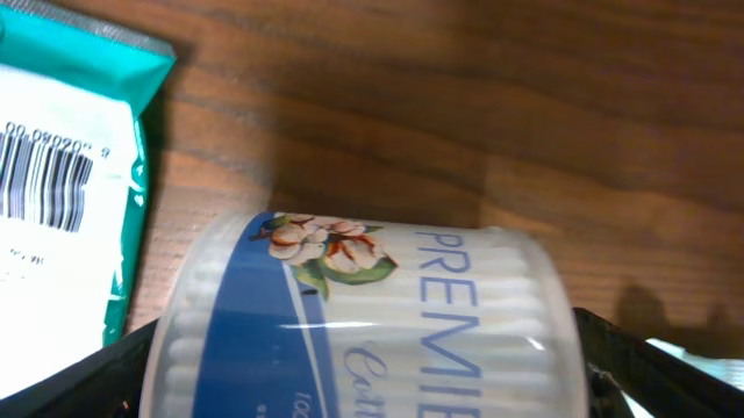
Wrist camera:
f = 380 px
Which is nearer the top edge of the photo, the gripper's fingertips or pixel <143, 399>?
The gripper's fingertips
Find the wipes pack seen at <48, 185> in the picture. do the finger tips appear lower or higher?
Lower
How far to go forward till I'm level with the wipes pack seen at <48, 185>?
Around 3.8 cm
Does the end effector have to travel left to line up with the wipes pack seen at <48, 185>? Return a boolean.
True
